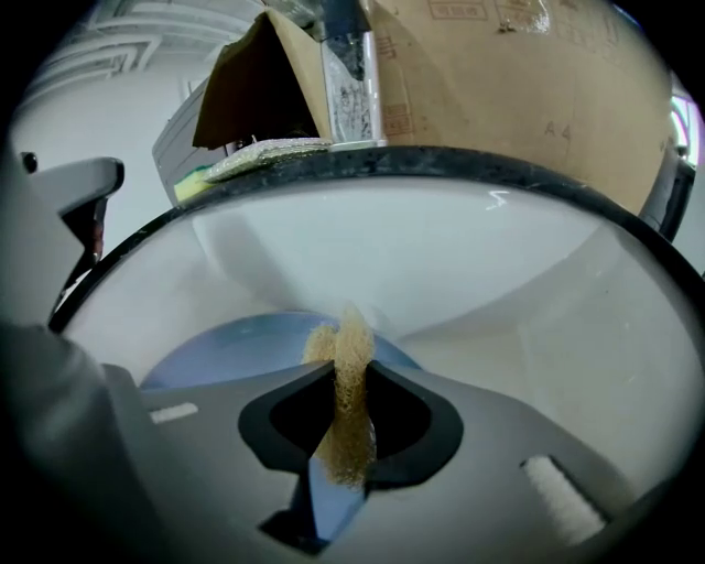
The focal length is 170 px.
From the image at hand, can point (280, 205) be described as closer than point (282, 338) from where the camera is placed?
Yes

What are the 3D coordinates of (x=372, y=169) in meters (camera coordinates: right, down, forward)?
(0.009, -0.056, 0.076)

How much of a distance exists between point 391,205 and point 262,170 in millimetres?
87

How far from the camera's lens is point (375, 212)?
0.306 ft

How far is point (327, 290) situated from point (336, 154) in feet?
0.34

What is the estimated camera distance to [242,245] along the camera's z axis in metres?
0.14

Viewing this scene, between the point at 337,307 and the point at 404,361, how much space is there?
7.6 centimetres

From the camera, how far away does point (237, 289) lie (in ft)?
0.60

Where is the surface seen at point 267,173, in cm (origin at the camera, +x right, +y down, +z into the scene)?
(-5.7, -6.8, 9.0)

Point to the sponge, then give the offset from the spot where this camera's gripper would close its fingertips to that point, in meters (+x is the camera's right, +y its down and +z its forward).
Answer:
(350, 364), offset (0.004, -0.003, -0.016)

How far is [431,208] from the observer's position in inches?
3.22

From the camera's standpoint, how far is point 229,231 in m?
0.14

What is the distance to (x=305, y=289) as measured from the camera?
5.91 inches

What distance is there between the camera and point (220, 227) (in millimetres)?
142

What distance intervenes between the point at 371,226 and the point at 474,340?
12.8 cm

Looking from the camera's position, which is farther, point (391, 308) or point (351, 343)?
point (391, 308)

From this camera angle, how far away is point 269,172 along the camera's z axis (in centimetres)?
8.9

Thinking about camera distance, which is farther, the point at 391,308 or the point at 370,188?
the point at 391,308
